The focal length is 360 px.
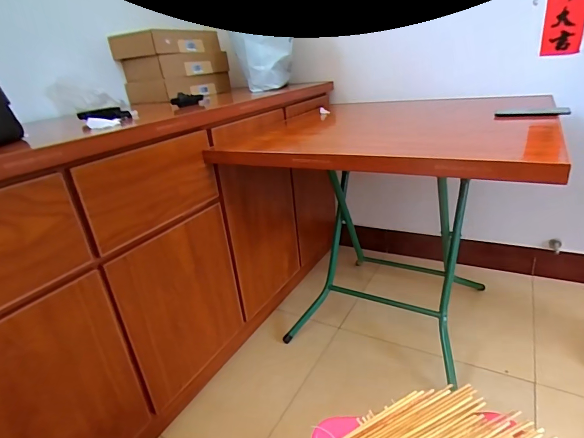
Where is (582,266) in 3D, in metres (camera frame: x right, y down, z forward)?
(1.030, 0.168, 1.286)

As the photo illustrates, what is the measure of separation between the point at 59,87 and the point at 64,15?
9.86 inches

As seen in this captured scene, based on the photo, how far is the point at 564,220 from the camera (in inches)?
53.00

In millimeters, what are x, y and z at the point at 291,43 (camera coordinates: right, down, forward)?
(-1, -676, 1394)

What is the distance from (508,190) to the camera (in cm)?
142.3

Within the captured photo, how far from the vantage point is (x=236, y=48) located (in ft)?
4.47

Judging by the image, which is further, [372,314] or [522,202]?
[522,202]

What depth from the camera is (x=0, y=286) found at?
60.4 centimetres

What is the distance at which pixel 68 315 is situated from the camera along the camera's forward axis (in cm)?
70.1

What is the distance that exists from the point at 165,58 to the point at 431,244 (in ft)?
4.34

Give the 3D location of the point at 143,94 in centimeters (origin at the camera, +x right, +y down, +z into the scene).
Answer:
(-57.9, -48.8, 141.6)

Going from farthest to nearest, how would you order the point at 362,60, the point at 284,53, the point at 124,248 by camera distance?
1. the point at 362,60
2. the point at 284,53
3. the point at 124,248

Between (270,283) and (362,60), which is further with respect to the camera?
(362,60)

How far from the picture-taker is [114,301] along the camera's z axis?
2.603ft

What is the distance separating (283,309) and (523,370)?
793 millimetres

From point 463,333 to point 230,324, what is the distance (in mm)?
737

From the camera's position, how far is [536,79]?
1353mm

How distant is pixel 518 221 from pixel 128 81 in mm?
1644

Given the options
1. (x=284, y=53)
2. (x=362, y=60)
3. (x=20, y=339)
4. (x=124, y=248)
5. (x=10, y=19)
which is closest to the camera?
(x=20, y=339)

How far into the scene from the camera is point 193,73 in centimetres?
144.0

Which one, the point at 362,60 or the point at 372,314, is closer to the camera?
the point at 372,314

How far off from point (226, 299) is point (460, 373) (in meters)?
0.71

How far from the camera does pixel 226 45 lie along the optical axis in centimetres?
156.4
